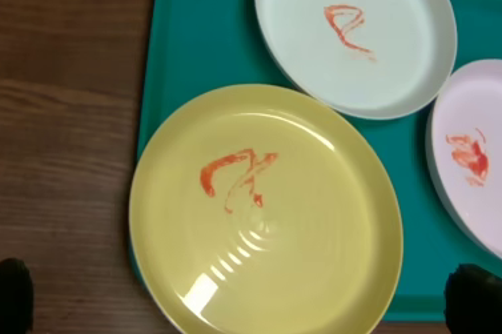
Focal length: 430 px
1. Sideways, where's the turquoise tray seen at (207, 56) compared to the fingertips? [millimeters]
left by 25
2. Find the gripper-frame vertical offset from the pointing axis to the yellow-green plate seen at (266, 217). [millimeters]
down by 110
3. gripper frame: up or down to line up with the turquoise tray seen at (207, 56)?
down
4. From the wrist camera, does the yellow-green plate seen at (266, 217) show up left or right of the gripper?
right
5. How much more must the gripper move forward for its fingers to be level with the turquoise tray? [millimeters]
255
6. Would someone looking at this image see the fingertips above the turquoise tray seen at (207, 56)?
no
